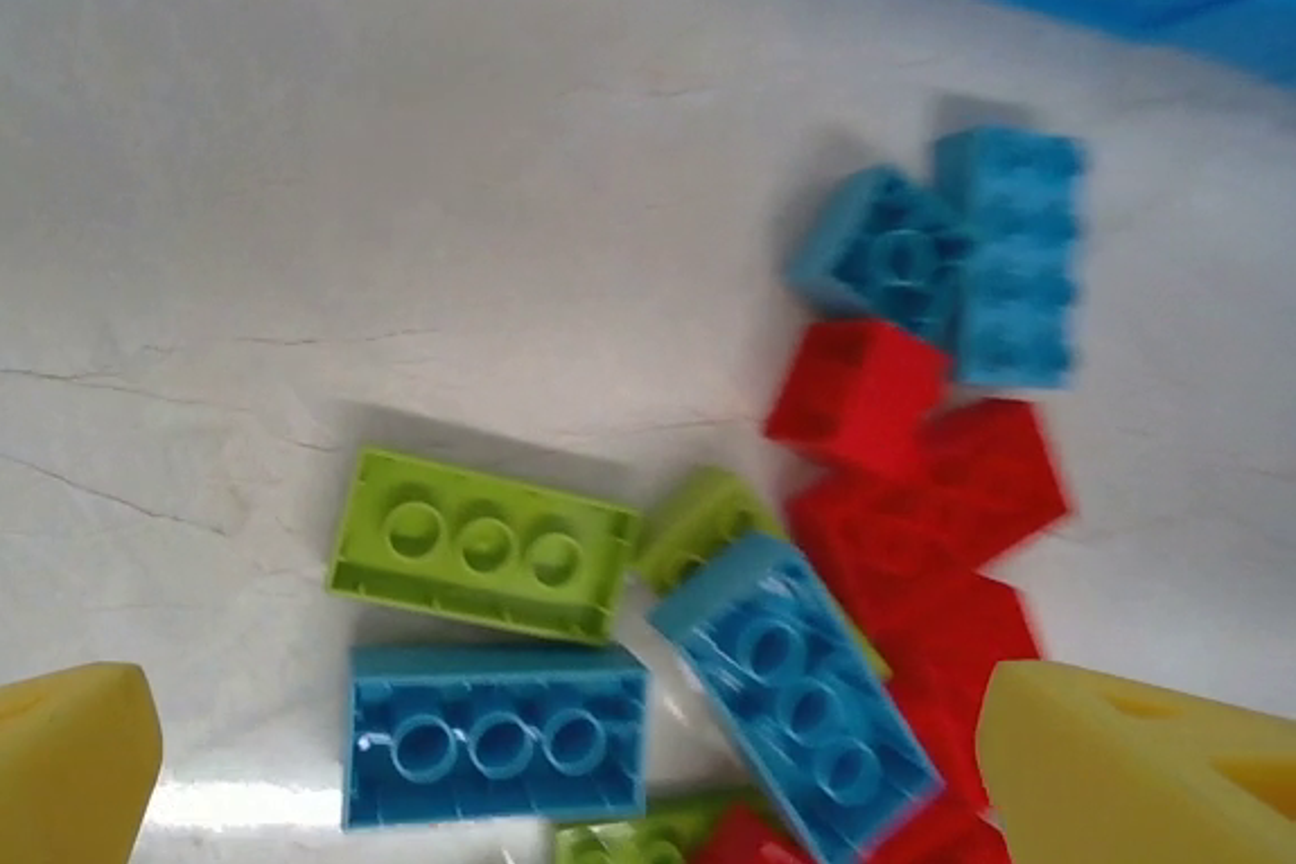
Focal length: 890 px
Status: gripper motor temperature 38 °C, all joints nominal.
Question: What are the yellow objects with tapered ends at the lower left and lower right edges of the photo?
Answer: The gripper's fingers

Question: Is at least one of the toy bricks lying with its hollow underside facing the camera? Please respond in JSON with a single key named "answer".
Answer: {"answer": "yes"}

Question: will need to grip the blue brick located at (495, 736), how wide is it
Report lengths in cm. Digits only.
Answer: 3.4

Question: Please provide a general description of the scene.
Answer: Several plastic toy bricks in blue, red and lime green lie on a pale surface with thin, crack-like lines. Most of them are gathered in the right half and lower middle of the view, and some are upside down with their hollow undersides showing. Two yellow gripper fingers are visible at the lower edges, and a patch of bright blue appears in the upper right corner.

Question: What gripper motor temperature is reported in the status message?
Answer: The reported gripper motor temperature is 38 °C.

